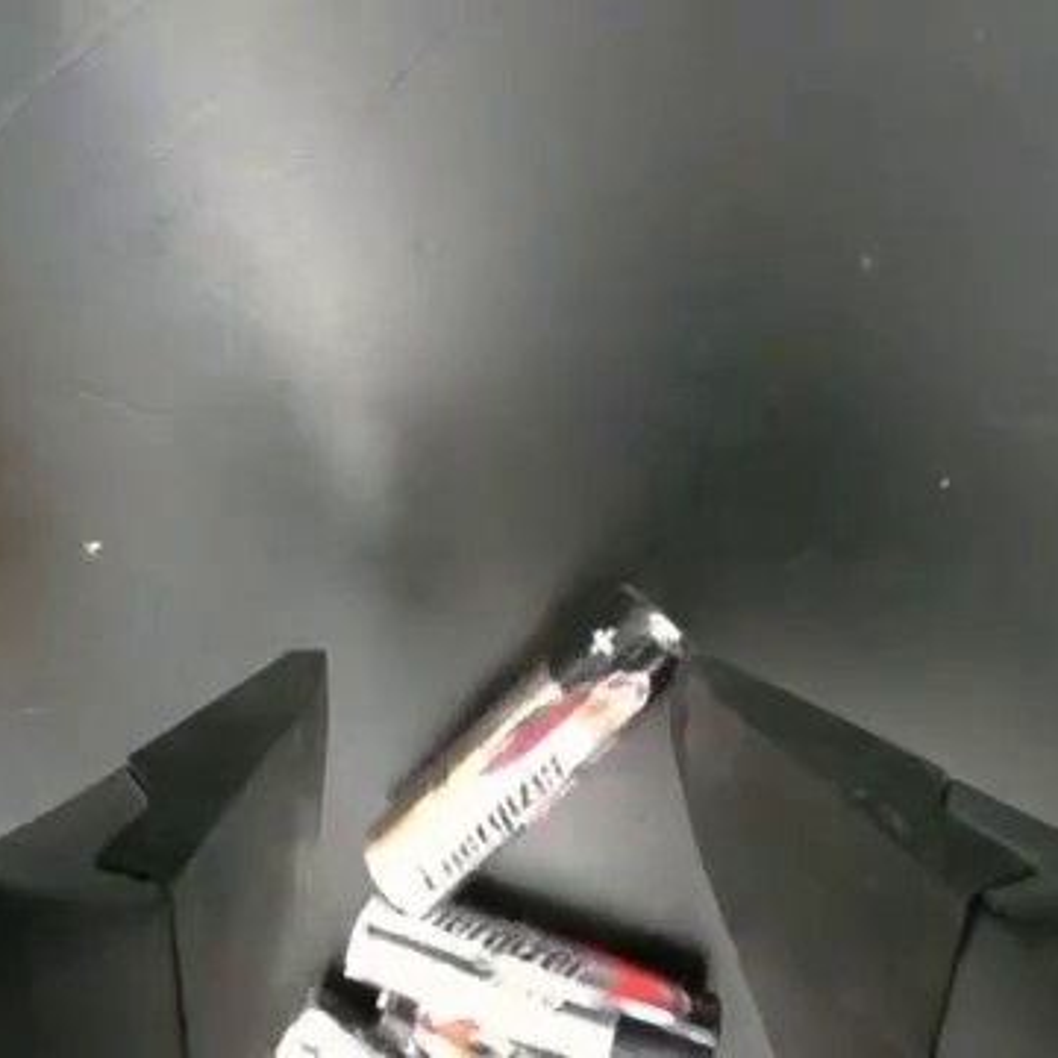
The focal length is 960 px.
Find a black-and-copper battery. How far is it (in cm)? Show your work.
Pixel: (548, 730)
Endpoints: (382, 894), (661, 615)
Size in the image = √((661 − 382)² + (894 − 615)²) = 395 px
True size ≈ 4.9 cm
Distance = focal length × true size / size in the image = 960 × 4.9 / 395 = 11.9 cm
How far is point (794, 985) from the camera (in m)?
0.079
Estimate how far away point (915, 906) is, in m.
0.063
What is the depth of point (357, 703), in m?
0.139
